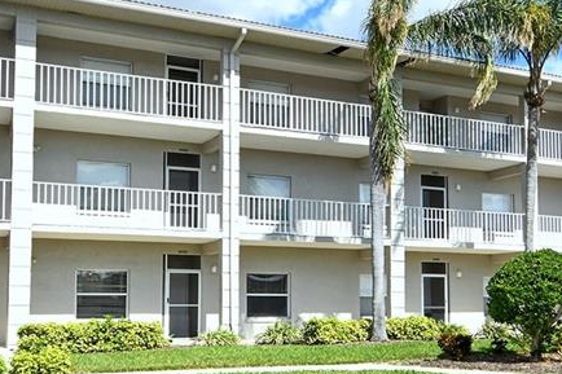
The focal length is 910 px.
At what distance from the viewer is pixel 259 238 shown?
76.6 ft

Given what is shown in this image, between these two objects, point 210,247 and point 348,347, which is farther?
point 210,247

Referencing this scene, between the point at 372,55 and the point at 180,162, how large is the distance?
591 centimetres

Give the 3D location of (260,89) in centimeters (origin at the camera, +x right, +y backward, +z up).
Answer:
(-55, -2520, 270)

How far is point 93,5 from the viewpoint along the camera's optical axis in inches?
825

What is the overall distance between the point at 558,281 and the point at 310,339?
24.5ft

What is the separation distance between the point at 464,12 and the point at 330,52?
148 inches

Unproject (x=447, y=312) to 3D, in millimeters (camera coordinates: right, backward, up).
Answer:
(5056, -28122, -3779)

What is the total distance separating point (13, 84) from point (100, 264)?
5.14 metres

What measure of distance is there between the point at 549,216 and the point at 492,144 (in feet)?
10.2

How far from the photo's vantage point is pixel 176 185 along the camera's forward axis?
24264mm

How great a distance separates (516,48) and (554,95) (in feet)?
17.8

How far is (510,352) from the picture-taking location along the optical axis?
56.1 ft

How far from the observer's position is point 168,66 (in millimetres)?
23945

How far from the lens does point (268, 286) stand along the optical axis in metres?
25.5

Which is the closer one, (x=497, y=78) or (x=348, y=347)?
(x=348, y=347)

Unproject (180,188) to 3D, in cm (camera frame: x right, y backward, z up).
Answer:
(-264, -2427, -1)

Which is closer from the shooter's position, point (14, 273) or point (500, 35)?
point (14, 273)

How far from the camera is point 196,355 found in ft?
60.5

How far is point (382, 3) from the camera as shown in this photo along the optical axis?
22088 mm

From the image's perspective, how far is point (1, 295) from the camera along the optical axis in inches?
849
